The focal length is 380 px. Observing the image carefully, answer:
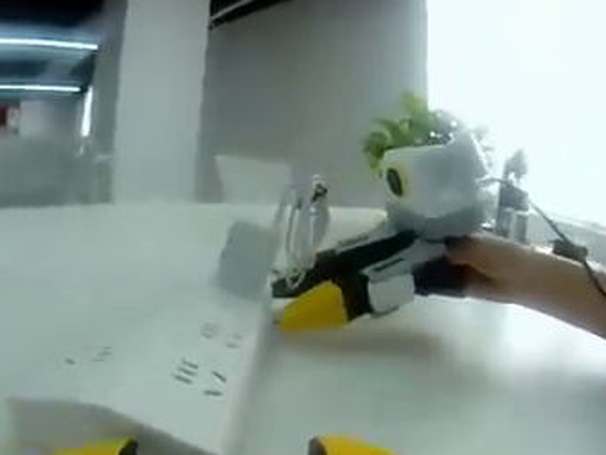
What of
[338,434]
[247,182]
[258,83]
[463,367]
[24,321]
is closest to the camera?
[338,434]

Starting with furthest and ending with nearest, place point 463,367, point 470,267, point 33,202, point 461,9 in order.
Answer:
point 461,9 > point 33,202 > point 470,267 > point 463,367

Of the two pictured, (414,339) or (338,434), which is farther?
(414,339)

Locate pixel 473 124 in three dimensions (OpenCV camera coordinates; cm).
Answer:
(44.0, -25.9, 87.0)

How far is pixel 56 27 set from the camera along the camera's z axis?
9.174ft

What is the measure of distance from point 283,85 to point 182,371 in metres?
2.833

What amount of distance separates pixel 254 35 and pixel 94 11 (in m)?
1.370

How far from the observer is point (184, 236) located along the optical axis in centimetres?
58.9

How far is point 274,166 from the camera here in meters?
1.587

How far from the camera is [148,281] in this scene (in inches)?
13.50

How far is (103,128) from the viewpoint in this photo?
2283 millimetres

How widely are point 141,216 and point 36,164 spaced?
0.473 metres

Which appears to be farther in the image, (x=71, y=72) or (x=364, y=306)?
(x=71, y=72)

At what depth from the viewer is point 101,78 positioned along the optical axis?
2.254 metres

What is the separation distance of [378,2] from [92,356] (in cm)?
265.7

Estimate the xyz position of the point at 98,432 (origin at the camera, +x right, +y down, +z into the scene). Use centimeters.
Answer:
(-6.5, 6.8, 9.9)

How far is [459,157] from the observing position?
0.263 m

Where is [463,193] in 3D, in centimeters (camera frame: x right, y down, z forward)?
(11.8, -2.7, 26.2)

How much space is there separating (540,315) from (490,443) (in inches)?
12.91

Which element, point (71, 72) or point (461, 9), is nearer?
point (461, 9)

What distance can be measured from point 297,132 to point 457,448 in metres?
2.654

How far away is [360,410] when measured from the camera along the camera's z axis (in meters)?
0.189

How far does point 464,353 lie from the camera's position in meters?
0.284
